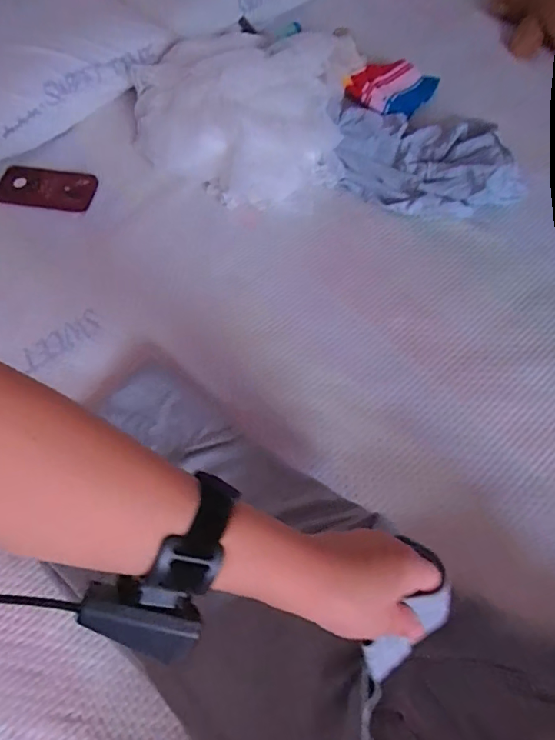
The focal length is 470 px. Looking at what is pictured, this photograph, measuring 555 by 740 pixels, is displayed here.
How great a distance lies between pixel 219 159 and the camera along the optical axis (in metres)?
0.752

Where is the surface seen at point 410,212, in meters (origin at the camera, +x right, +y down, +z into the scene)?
(0.213, -0.251, 0.748)

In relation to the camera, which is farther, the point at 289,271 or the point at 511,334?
the point at 289,271

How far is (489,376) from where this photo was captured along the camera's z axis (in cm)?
61.2

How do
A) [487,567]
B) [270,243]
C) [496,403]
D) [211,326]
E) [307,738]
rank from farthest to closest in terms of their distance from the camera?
[270,243]
[211,326]
[496,403]
[487,567]
[307,738]

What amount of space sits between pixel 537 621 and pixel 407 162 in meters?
0.675

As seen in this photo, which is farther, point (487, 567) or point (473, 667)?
point (487, 567)

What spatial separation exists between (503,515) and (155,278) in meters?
0.581

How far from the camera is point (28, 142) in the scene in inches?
34.48

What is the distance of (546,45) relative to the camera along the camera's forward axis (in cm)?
91.6

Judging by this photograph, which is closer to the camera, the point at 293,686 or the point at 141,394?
the point at 293,686

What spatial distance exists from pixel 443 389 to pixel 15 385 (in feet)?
1.693

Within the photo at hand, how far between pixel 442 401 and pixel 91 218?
66.1 centimetres

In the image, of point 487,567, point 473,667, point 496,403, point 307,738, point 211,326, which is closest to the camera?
point 307,738

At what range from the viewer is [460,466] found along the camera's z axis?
556 mm

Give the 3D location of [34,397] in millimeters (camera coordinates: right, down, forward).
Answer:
(-115, 13, 221)

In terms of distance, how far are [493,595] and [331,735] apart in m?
0.224

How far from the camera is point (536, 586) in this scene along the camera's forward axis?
0.481 meters

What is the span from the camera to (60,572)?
1.661 feet

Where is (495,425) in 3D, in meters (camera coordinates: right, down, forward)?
(0.271, 0.068, 0.581)

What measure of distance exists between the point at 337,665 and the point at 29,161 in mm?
955

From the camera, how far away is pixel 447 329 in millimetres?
656

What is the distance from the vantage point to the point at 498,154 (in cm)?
73.2
